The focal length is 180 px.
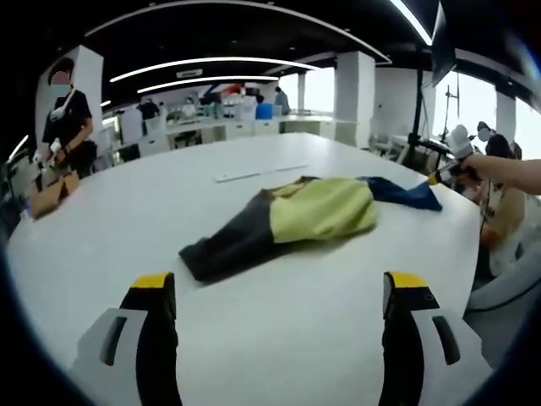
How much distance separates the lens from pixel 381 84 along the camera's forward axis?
3.25 m

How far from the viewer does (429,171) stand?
1.52 meters

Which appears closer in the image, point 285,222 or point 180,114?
point 285,222

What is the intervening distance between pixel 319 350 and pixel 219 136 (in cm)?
273.1

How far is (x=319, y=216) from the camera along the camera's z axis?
26.1 centimetres

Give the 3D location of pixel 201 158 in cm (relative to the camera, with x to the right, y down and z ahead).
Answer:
(-31.7, -17.2, 68.8)

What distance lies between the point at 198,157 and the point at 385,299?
0.78 metres

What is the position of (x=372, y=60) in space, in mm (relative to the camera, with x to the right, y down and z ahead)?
(2289, -3364, 2889)

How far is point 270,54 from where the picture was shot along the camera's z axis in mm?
3763

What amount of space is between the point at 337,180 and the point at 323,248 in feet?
0.48

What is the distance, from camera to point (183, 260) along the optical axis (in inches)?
8.56

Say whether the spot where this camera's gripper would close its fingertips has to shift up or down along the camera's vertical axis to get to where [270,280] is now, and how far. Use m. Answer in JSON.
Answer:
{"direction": "down", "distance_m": 0.051}

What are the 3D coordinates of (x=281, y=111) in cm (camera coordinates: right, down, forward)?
(6.8, -173.9, 323.2)

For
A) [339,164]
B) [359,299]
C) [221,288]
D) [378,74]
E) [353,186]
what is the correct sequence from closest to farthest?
1. [359,299]
2. [221,288]
3. [353,186]
4. [339,164]
5. [378,74]

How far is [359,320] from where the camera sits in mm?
151

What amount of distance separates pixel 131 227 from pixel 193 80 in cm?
616.1

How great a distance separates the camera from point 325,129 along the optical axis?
114.51 inches

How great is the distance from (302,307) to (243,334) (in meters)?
0.07

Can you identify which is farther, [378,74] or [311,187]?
[378,74]

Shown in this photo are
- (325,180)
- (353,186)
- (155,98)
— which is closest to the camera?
(353,186)

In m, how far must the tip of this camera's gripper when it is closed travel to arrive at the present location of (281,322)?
0.09

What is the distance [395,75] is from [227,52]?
425.5 cm

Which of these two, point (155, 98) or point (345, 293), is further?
point (155, 98)

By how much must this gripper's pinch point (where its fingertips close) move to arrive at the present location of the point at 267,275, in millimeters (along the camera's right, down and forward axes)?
(-10, 47, 93)

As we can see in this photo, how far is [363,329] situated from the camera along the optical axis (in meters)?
0.14

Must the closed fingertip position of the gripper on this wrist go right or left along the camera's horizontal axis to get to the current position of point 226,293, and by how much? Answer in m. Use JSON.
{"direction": "left", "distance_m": 0.059}

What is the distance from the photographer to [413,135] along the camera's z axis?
2.255ft
